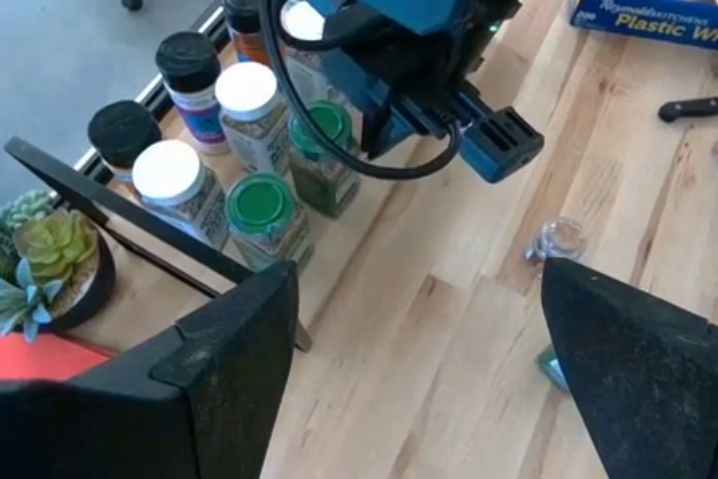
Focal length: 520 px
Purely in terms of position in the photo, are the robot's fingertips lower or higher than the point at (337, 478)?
higher

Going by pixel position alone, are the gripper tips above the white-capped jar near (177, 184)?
no

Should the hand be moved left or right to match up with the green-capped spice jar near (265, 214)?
left

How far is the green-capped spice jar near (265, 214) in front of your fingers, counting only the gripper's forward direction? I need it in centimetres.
21 centimetres

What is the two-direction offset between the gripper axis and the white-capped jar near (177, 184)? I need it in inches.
5 inches to the left, 2 inches down

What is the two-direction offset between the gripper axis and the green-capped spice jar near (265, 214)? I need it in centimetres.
8 centimetres to the left, 7 centimetres down

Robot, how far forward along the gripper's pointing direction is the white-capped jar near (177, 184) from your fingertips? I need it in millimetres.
225 millimetres

